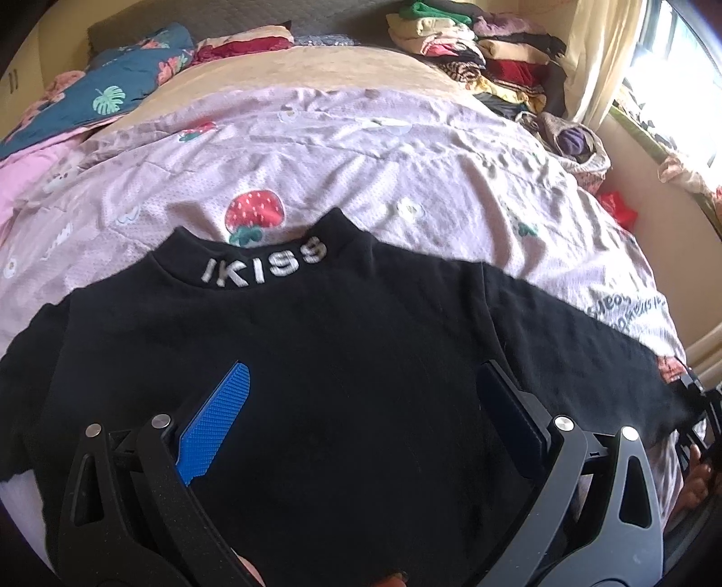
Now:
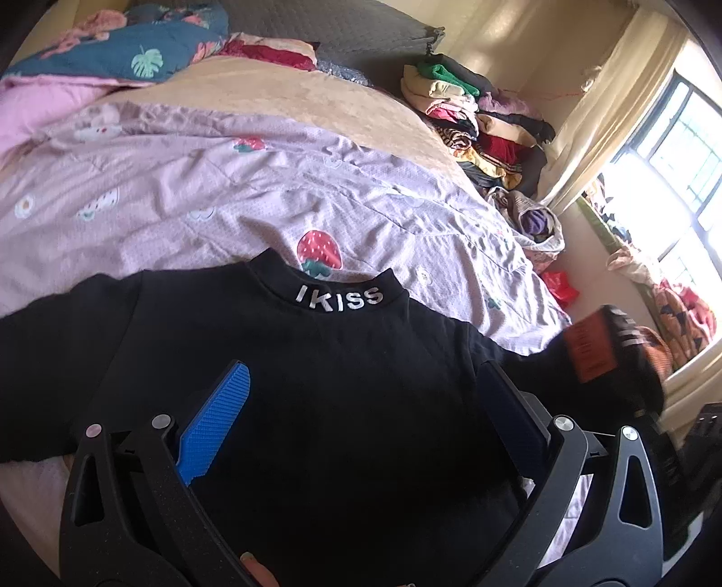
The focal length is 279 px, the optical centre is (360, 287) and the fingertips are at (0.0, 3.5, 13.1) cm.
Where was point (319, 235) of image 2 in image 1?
[258, 194]
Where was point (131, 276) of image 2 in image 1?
[65, 298]
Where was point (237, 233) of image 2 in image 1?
[163, 223]
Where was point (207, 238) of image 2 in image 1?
[133, 238]
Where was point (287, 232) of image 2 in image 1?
[211, 203]
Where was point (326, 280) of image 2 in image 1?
[254, 246]
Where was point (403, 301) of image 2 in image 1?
[360, 249]
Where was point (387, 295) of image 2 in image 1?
[332, 245]
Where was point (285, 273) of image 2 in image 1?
[193, 251]
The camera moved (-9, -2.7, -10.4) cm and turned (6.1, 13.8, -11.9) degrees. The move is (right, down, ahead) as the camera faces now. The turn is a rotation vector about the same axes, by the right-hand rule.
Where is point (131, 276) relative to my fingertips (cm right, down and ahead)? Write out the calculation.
In image 1: (65, 298)
Lens distortion: too large to triangulate
Estimated depth ~ 17.8 cm
Right of the camera ~ -19.6 cm
Down from the camera ~ -1.0 cm
Offset = (right, down, depth) - fingertips = (-19.6, -1.0, 17.8) - (0.0, 3.5, 13.1) = (-19.6, -4.5, 4.7) cm
Would the fingertips close on that exact spot? no
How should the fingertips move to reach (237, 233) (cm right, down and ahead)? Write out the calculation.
In image 1: (163, 223)
Lens distortion: too large to triangulate
Estimated depth ~ 27.6 cm
Right of the camera ~ -13.3 cm
Down from the camera ~ -5.8 cm
Offset = (right, down, depth) - fingertips = (-13.3, -5.8, 27.6) - (0.0, 3.5, 13.1) = (-13.3, -9.3, 14.5) cm
Would the fingertips close on that exact spot? no
